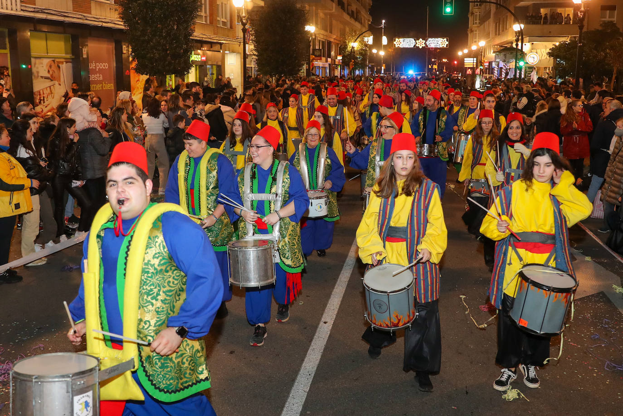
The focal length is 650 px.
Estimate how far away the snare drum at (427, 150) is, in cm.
1091.4
